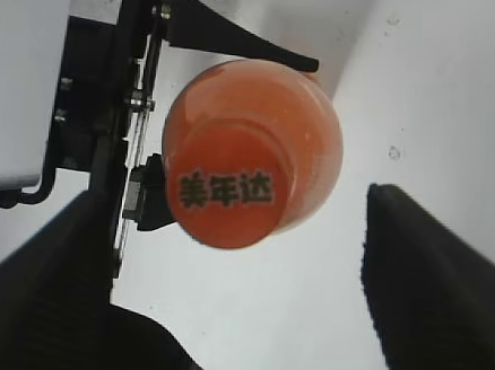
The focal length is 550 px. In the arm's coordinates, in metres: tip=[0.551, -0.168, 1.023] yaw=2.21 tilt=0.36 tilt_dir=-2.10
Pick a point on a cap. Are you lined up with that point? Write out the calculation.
Cap: at (227, 178)
Where the gripper would land: (242, 223)
Error right in the image ≈ -0.004 m
Error up in the image ≈ 0.010 m
Image right, in the arm's axes = (cos(yaw), sin(yaw)) = (cos(2.21), sin(2.21)) = (-0.597, 0.803)
Image up, in the arm's axes = (-sin(yaw), cos(yaw)) = (-0.803, -0.597)
Move = error right × image right + error up × image up = -0.004 × (-0.597, 0.803) + 0.010 × (-0.803, -0.597) = (-0.006, -0.009) m
Target = tip + move = (0.551, -0.168) + (-0.006, -0.009) = (0.545, -0.177) m
Distance to move = √((-0.006)² + (-0.009)²) = 0.011 m
Lined up (within 0.02 m)? 0.011 < 0.02, so yes
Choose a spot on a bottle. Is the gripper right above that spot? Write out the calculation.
Bottle: at (253, 135)
Where the gripper would land: (242, 223)
Error right in the image ≈ 0.001 m
Error up in the image ≈ 0.020 m
Image right, in the arm's axes = (cos(yaw), sin(yaw)) = (cos(2.21), sin(2.21)) = (-0.597, 0.803)
Image up, in the arm's axes = (-sin(yaw), cos(yaw)) = (-0.803, -0.597)
Move = error right × image right + error up × image up = 0.001 × (-0.597, 0.803) + 0.020 × (-0.803, -0.597) = (-0.017, -0.011) m
Target = tip + move = (0.551, -0.168) + (-0.017, -0.011) = (0.534, -0.179) m
Distance to move = √((-0.017)² + (-0.011)²) = 0.02025 m
Lined up (within 0.02 m)? 0.02025 ≥ 0.02, so no
